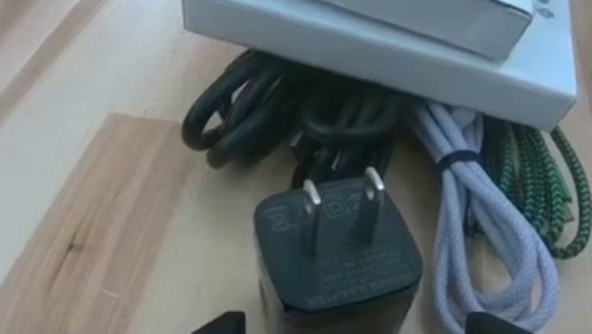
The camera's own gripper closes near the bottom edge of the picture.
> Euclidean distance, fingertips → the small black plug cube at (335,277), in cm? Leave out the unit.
1.3
